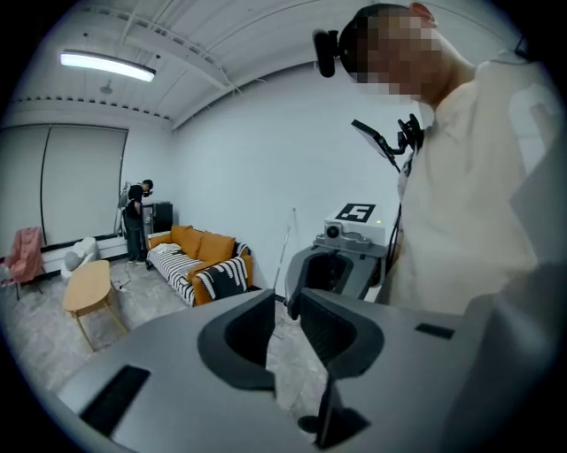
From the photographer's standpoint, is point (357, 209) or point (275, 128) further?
point (275, 128)

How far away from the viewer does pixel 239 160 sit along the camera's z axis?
1.440 meters

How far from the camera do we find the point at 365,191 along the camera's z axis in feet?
3.229

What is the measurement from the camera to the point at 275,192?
51.12 inches

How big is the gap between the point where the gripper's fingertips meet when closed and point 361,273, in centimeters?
7.7

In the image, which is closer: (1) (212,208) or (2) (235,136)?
(2) (235,136)

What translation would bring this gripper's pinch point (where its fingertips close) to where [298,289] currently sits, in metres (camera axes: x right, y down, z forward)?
(0.005, 0.012, 0.020)

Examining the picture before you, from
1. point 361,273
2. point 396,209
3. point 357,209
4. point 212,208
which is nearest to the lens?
point 361,273

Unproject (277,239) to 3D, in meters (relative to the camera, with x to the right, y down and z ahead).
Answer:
(-0.082, 0.136, 1.351)

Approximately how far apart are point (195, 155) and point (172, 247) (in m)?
1.505

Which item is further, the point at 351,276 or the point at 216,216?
the point at 216,216

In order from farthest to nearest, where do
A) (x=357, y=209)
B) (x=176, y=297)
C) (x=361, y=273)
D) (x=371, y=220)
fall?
(x=176, y=297) → (x=357, y=209) → (x=371, y=220) → (x=361, y=273)

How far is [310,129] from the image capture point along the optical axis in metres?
1.085

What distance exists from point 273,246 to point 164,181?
2727 millimetres

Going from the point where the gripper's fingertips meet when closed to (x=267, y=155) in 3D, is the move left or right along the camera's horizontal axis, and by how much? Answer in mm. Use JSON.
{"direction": "left", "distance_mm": 202}

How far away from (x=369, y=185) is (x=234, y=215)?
1447 mm

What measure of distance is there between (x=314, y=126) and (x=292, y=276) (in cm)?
137.0

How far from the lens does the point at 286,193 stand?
1256 mm

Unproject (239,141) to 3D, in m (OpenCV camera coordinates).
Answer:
(-0.558, -1.030, 1.415)

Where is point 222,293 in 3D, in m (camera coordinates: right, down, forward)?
(-0.539, 0.578, 1.014)

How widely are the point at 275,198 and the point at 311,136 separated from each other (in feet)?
2.239

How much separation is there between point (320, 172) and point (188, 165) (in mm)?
2246

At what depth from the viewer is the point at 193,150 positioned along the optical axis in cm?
183.2

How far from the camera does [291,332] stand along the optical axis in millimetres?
1040

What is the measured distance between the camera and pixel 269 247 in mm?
1401

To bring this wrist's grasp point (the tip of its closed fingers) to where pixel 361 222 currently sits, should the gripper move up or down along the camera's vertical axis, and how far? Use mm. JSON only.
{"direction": "up", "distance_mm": 58}

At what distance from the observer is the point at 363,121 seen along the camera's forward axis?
2.915 feet
